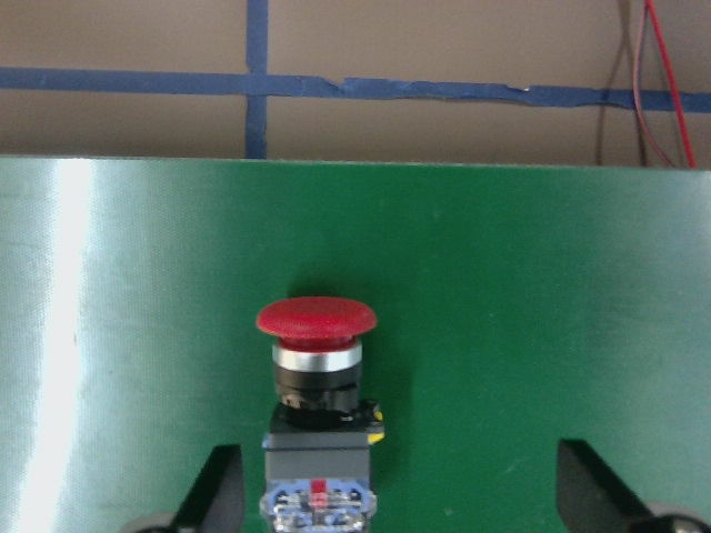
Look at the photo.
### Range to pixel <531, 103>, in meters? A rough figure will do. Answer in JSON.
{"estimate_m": 0.25}

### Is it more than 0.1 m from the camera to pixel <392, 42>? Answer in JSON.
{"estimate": true}

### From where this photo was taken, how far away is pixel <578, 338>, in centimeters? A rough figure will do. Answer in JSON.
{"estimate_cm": 20}

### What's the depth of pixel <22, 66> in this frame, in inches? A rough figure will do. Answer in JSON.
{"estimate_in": 10}

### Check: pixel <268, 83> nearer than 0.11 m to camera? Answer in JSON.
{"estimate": false}

